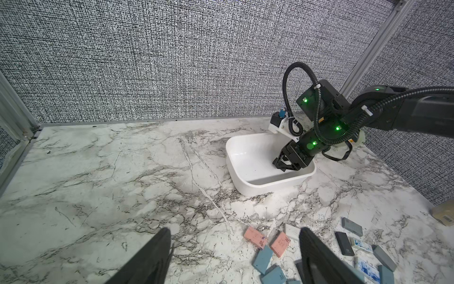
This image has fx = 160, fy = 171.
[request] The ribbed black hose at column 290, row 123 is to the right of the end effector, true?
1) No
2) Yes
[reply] 2
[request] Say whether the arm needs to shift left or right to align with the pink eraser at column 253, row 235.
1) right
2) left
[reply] 1
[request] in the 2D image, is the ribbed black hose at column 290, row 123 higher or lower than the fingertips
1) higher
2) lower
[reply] 1
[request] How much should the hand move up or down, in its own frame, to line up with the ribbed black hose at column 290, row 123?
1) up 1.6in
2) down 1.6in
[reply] 2
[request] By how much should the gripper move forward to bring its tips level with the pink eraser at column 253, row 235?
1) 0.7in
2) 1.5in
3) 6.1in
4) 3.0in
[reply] 3
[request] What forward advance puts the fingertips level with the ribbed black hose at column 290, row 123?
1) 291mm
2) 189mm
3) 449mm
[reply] 1
